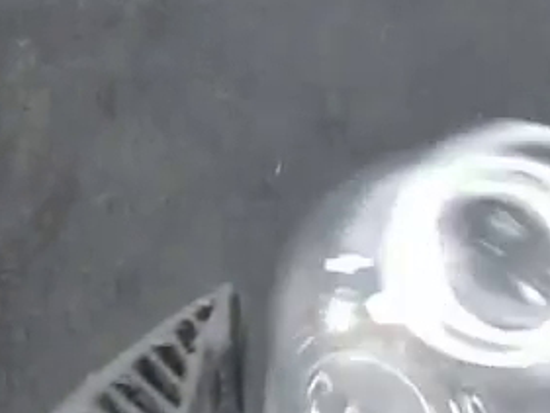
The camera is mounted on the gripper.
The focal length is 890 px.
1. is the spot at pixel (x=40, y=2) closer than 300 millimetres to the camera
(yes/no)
Yes.
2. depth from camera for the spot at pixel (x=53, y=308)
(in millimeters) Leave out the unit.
182
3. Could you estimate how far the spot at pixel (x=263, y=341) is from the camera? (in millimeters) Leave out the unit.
182
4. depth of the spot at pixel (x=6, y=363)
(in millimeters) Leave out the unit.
178
